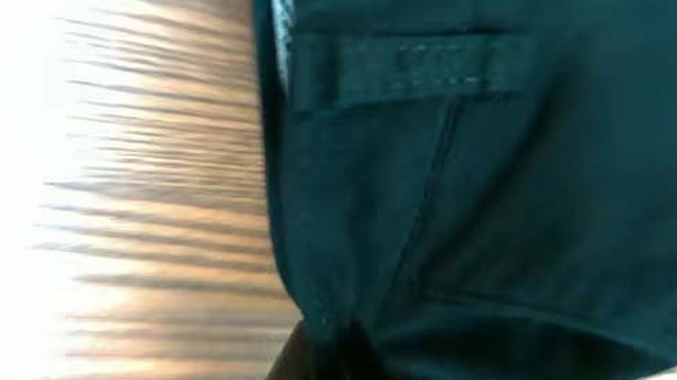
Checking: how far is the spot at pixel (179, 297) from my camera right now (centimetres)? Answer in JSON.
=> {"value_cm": 10.7}
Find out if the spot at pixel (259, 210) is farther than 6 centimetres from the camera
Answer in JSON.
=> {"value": true}
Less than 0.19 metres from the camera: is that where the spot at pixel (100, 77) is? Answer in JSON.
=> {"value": true}
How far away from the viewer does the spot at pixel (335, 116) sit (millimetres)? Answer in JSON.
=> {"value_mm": 95}
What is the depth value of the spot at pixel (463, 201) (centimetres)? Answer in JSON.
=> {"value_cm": 11.5}
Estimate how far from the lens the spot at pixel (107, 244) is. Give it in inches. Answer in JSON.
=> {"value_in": 3.8}
